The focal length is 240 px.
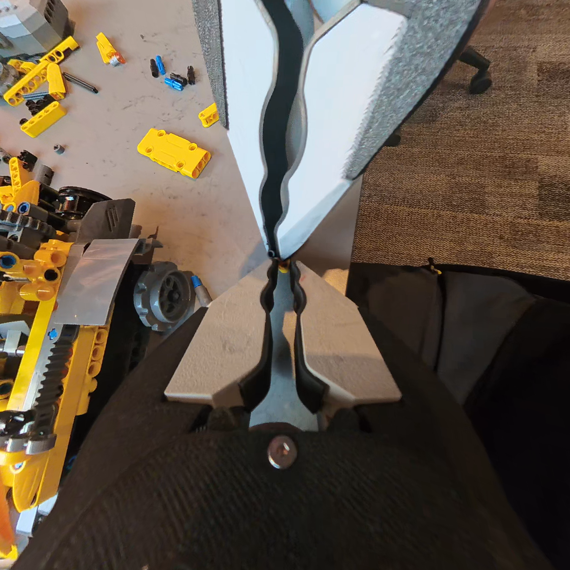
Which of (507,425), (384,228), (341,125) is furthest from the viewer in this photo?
(384,228)

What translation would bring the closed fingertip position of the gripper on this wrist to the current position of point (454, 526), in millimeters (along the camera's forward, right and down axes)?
(-112, 29, 56)

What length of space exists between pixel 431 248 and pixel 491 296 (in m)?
0.68

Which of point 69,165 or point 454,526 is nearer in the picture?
point 454,526

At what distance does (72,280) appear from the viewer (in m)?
0.10

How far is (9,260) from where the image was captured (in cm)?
9.3

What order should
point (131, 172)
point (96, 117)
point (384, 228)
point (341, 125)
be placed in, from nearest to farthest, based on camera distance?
point (341, 125)
point (131, 172)
point (96, 117)
point (384, 228)

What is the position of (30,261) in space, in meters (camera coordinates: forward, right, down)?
(0.099, -0.105, -0.010)

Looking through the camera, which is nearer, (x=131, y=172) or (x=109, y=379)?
(x=109, y=379)

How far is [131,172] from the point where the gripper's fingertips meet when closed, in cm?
15.0

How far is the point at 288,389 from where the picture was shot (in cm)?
13.8

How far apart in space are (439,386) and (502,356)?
0.19m

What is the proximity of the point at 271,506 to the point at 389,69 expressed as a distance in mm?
105

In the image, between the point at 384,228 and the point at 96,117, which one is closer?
the point at 96,117

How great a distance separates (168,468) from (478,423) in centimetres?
22.7

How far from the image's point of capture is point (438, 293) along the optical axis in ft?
0.81

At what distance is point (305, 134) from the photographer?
0.283 feet

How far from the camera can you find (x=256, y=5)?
74mm

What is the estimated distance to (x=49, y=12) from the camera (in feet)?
0.73

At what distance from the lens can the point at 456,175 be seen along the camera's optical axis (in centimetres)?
86.4

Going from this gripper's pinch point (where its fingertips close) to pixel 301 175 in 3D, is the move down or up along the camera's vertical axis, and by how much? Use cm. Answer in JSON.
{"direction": "up", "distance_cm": 2.9}

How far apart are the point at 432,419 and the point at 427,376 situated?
0.042 feet

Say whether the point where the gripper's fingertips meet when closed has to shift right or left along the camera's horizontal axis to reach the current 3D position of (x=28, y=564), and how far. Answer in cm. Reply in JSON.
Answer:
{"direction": "left", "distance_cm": 4.2}

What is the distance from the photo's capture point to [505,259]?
2.555 feet

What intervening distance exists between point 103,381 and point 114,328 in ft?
0.09

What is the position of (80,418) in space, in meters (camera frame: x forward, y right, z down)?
(0.119, -0.102, 0.066)

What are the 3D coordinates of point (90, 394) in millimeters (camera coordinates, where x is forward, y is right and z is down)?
(124, -101, 57)
